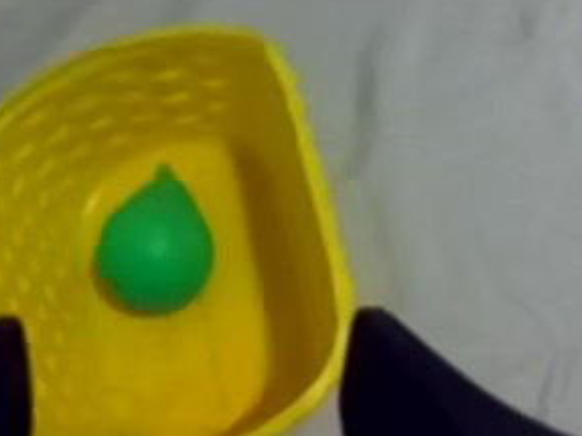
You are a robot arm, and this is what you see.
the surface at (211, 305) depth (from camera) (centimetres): 49
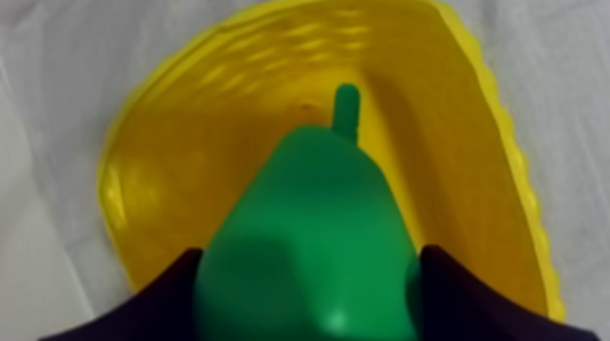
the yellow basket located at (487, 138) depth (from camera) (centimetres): 17
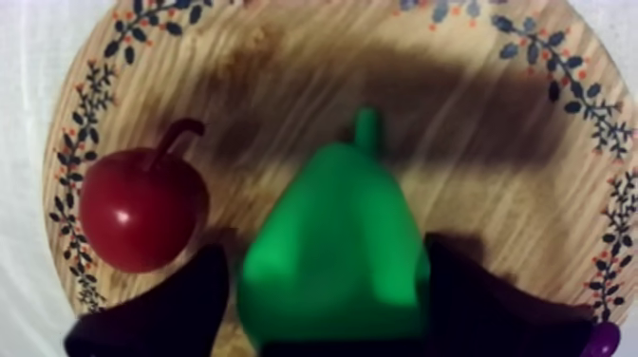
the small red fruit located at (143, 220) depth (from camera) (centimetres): 12
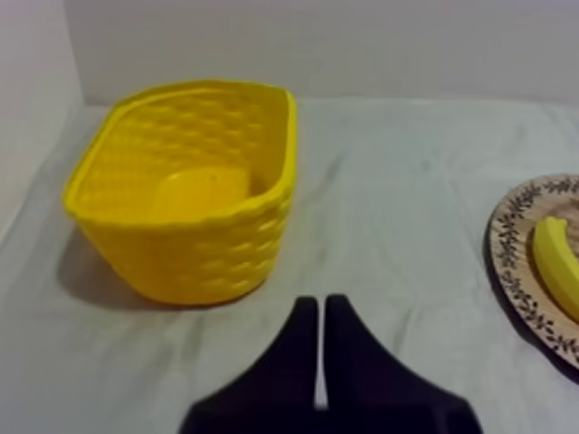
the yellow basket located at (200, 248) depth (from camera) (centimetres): 33
